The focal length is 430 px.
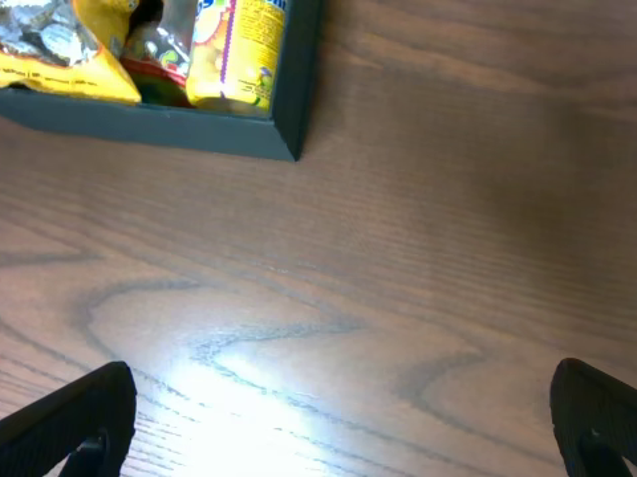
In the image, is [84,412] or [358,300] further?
[358,300]

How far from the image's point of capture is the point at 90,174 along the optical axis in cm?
31.9

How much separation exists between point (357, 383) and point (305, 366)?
0.118 ft

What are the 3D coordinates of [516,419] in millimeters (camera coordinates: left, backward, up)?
(-127, -268, -116)

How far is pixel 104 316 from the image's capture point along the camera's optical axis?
306 mm

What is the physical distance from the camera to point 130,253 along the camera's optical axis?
12.17 inches

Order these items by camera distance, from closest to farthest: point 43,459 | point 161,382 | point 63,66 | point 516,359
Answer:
point 43,459 → point 63,66 → point 516,359 → point 161,382

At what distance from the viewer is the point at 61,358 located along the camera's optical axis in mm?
306

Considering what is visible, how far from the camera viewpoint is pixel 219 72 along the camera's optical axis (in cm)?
23.0

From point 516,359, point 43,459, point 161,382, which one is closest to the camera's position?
point 43,459

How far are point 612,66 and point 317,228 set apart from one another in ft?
0.767

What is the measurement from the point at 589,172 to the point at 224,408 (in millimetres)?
292

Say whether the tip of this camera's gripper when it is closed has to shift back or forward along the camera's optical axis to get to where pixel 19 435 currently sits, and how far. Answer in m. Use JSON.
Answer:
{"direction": "back", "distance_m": 0.027}

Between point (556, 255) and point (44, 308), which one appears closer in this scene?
point (556, 255)

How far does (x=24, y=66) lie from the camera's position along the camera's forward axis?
245 millimetres

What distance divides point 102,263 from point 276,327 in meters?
0.133

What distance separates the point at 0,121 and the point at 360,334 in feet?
1.022

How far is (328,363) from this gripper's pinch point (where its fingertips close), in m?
0.197

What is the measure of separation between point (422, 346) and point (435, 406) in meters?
0.039

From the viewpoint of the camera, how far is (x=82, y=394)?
8.2 cm

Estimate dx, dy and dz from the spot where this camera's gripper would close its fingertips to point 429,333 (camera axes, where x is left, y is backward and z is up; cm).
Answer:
(-6.9, -18.6, -2.8)

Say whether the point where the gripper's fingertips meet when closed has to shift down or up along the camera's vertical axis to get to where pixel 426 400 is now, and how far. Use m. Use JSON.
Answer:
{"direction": "down", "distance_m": 0.071}

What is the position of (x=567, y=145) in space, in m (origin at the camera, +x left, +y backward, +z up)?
(-0.170, -0.285, 0.064)

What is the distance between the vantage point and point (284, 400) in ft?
0.938

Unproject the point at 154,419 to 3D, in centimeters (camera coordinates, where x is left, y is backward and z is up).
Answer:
(11.0, -29.4, -12.2)

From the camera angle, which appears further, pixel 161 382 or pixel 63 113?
pixel 161 382

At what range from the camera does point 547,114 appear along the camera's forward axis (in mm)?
289
